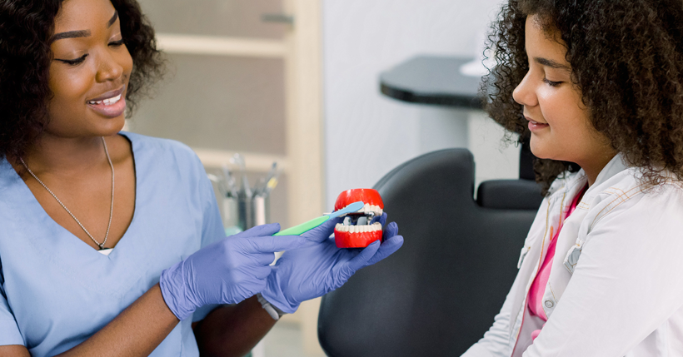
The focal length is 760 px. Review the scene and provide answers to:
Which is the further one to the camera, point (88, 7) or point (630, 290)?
point (88, 7)

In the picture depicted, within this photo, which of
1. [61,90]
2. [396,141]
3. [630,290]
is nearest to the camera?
[630,290]

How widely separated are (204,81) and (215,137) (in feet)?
0.71

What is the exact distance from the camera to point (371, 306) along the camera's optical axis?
4.02 feet

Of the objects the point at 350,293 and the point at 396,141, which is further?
the point at 396,141

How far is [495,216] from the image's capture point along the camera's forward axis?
4.37ft

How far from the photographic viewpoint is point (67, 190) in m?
1.18

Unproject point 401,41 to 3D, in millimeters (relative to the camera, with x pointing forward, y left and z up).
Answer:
(2517, -196, 452)

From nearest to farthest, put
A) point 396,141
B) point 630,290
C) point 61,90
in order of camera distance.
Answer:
point 630,290
point 61,90
point 396,141

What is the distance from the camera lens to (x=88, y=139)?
1210 mm

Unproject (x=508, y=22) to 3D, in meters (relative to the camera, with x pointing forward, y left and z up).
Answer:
(1.22, -0.27, 0.25)

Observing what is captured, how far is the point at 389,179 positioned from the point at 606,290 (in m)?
0.46

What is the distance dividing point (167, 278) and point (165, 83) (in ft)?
6.09

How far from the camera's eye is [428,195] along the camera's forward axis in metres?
1.29

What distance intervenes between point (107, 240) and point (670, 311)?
0.80 metres

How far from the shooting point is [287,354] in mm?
2783

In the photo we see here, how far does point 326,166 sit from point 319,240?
1.48 metres

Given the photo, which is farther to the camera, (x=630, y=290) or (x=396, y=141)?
(x=396, y=141)

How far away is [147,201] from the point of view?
122 centimetres

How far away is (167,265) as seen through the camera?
3.89ft

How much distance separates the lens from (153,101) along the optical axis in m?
2.87

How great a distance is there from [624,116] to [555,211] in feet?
0.81

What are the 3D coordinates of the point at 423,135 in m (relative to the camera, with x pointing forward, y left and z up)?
(2.37, -0.25, 0.13)
